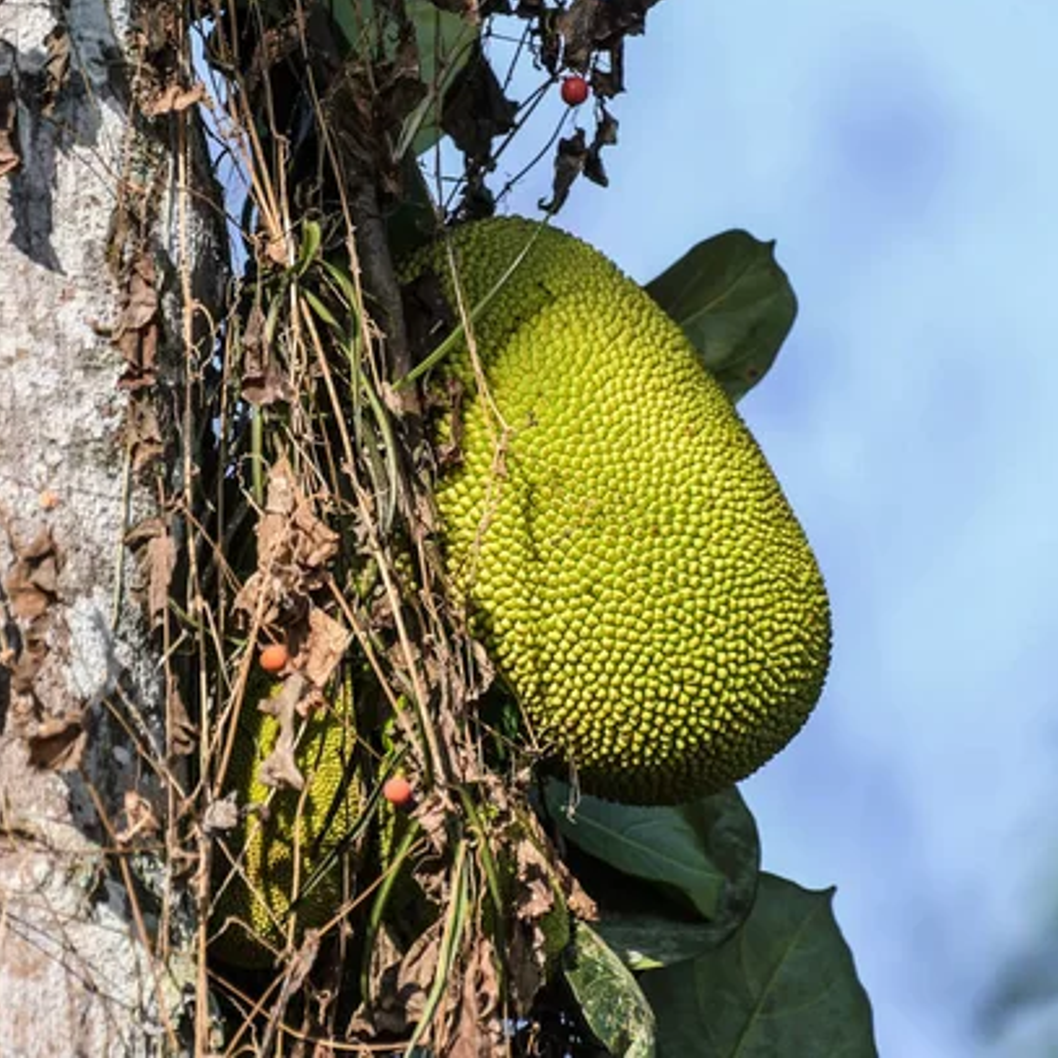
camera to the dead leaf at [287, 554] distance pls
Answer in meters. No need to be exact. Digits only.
1.8

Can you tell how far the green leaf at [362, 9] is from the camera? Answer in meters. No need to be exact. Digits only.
2.1

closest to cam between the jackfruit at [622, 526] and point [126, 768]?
point [126, 768]

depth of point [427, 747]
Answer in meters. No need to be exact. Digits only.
1.9

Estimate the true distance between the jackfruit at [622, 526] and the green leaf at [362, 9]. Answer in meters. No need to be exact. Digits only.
0.4

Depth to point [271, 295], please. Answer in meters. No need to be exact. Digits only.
1.9

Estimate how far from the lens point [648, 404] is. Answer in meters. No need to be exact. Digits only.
2.1

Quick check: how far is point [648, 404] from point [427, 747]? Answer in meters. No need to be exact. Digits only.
0.3

